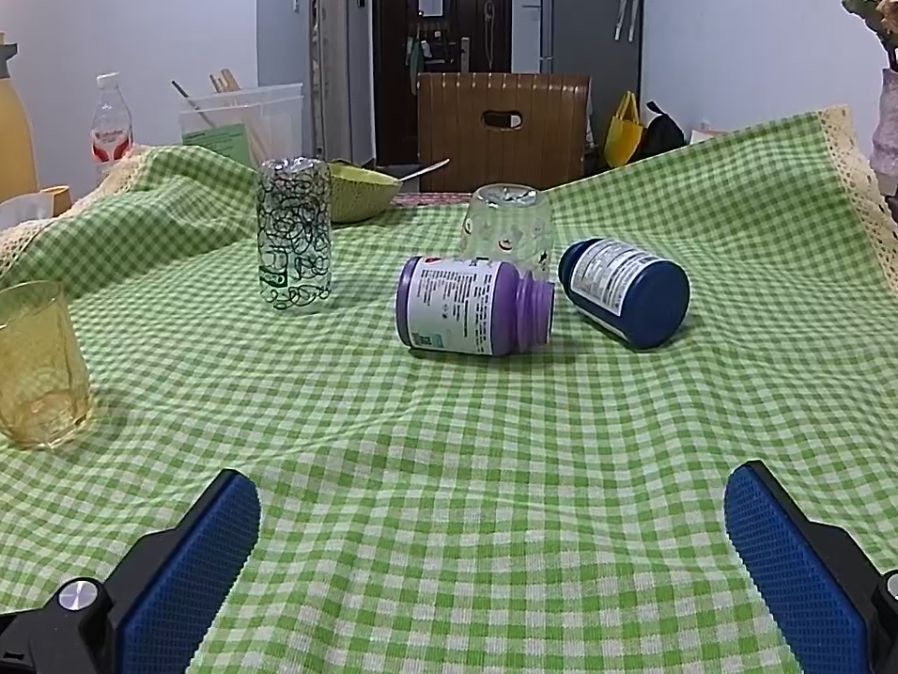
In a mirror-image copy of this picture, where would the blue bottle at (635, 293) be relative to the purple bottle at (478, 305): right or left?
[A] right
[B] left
[B] left
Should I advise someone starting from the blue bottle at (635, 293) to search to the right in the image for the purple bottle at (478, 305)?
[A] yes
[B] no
[B] no
